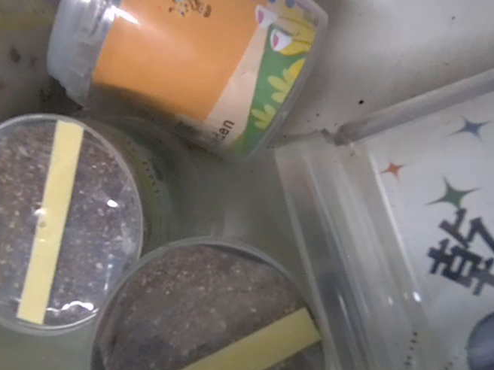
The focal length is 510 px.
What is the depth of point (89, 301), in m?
0.131
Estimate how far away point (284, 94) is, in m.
0.143
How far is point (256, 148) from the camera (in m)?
0.154
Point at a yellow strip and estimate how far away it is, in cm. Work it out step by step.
Position in the image: (68, 130)
Edges: (30, 322), (71, 123)
Span in pixels = sqrt((71 - 30)^2 + (322 - 123)^2) = 203 px
Real span ≈ 5.0 cm
Distance = focal length * real span / span in pixels = 510 * 5.0 / 203 = 12.6 cm
